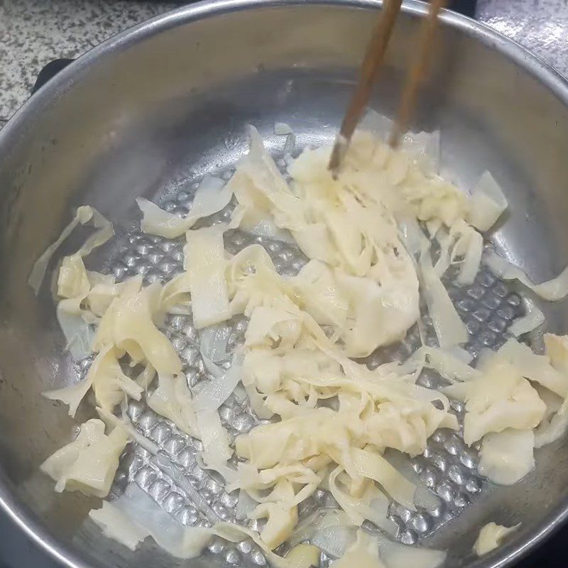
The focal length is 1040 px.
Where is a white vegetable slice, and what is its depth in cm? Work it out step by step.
Location: (155, 525)
Endpoints: (92, 512), (204, 547)
Size in the image = √((204 − 92)² + (547 − 512)²) = 117 px
Actual size ≈ 5.5 cm
Distance from the camera = focal length × actual size / size in the image = 1040 × 5.5 / 117 = 48.9 cm
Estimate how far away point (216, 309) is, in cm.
53.5
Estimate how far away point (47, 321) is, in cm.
53.9
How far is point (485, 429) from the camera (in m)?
0.494
